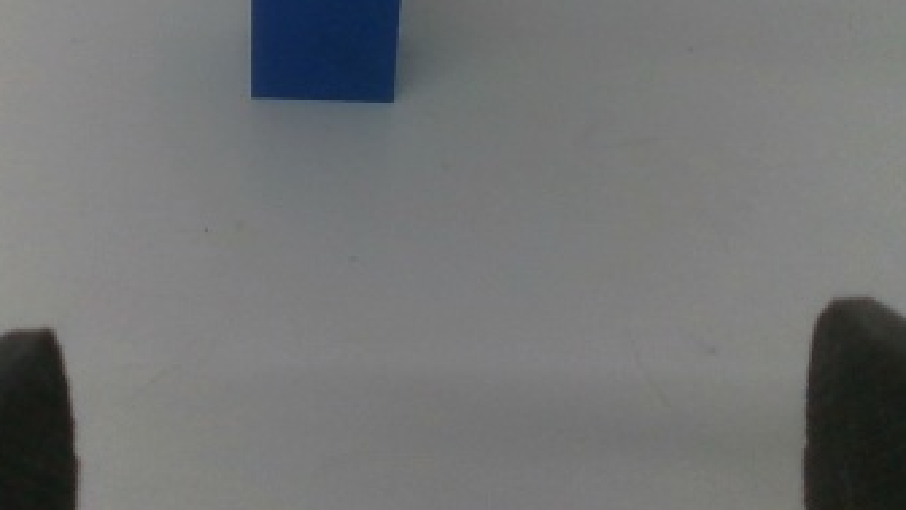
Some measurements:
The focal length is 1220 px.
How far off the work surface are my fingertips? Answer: 14.9 centimeters
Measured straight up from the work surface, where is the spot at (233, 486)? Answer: 0.0 centimeters
